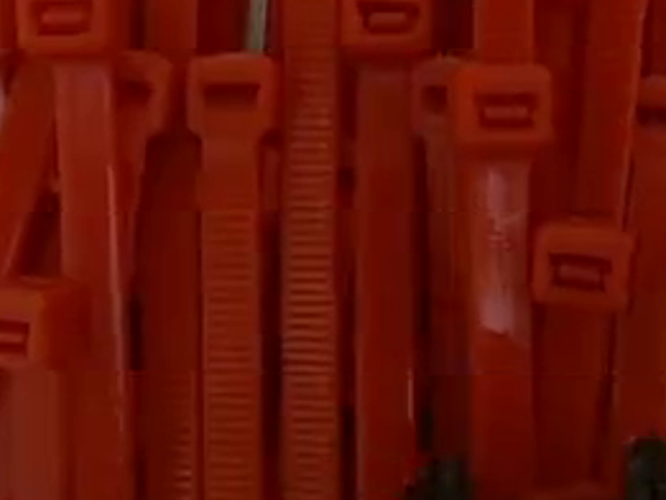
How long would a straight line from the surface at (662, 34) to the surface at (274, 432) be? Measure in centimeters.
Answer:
Approximately 5.7 cm
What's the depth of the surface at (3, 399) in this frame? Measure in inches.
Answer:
Approximately 4.3 in
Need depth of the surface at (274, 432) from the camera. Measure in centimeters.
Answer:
Approximately 10.7 cm
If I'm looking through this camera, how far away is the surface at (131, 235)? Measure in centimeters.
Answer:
Approximately 10.7 cm
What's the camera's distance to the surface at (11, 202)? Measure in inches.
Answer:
Approximately 4.3 in
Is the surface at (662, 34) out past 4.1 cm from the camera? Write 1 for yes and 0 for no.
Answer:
1
